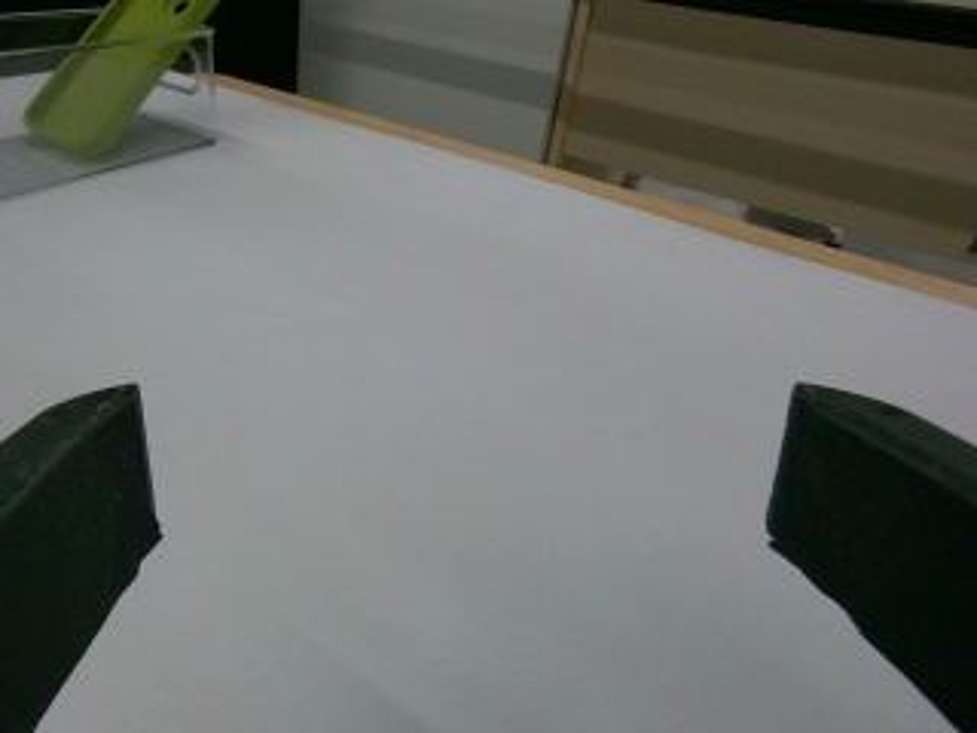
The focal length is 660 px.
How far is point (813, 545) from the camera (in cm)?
8.6
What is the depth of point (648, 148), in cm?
142.0
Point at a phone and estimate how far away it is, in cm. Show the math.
Position in the image: (114, 71)
Edges: (83, 36), (151, 87)
Apparent size = sqrt((151 - 83)**2 + (87 - 36)**2) = 85 px
True size ~ 4.7 cm
Depth = focal length * true size / apparent size = 660 * 4.7 / 85 = 36.5 cm
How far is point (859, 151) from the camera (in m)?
1.20
